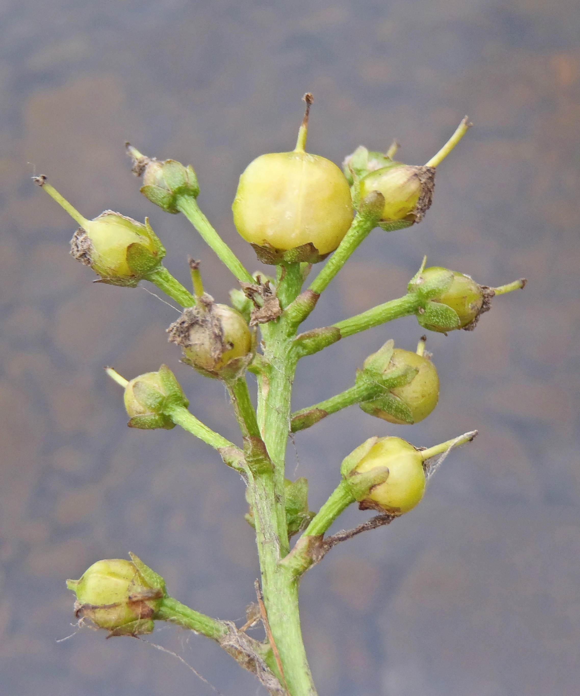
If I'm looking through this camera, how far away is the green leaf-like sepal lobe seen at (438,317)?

about 3.3 inches

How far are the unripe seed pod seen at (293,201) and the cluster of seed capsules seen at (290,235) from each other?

about 0.1 inches

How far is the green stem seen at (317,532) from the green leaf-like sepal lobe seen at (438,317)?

about 0.8 inches

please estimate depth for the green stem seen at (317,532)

about 3.0 inches

